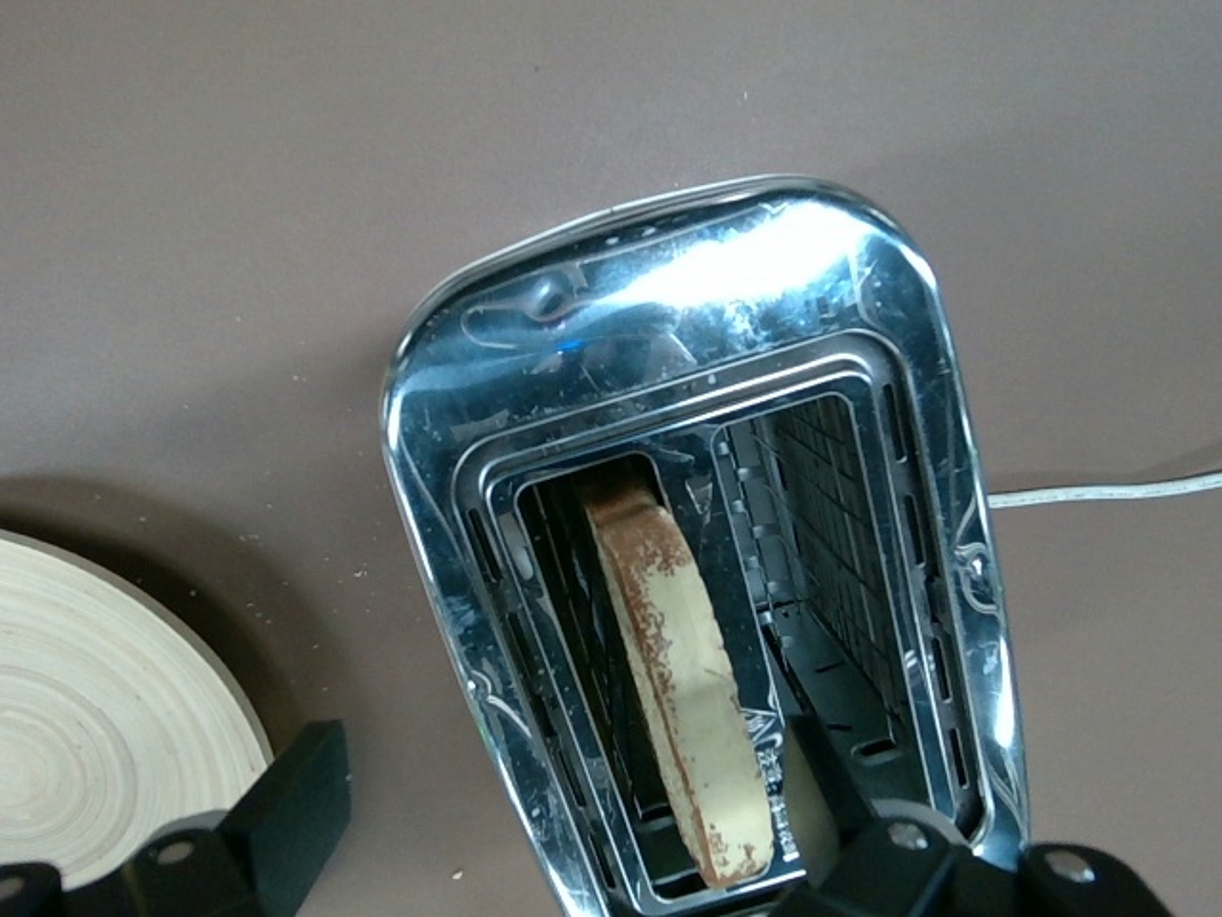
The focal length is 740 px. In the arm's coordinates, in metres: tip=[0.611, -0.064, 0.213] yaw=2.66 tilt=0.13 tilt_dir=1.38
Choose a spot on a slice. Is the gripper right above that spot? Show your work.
Slice: at (684, 682)
Going straight down, the gripper lands at: (568, 644)
Offset right in the picture ≈ 0.027 m
Offset up in the picture ≈ 0.009 m (measured in the arm's xy plane; from this camera angle, the point appears below the landing spot)
Picture right, in the arm's axes = (cos(yaw), sin(yaw)) = (cos(2.66), sin(2.66)) = (-0.886, 0.463)
Picture up, in the arm's axes = (-sin(yaw), cos(yaw)) = (-0.463, -0.886)
Move = offset right × picture right + offset up × picture up = 0.027 × (-0.886, 0.463) + 0.009 × (-0.463, -0.886) = (-0.028, 0.005) m
Target = tip + move = (0.611, -0.064) + (-0.028, 0.005) = (0.583, -0.059) m
Length of the move = √((-0.028)² + 0.005²) = 0.028 m
Lined up (within 0.02 m)? 0.028 ≥ 0.02, so no
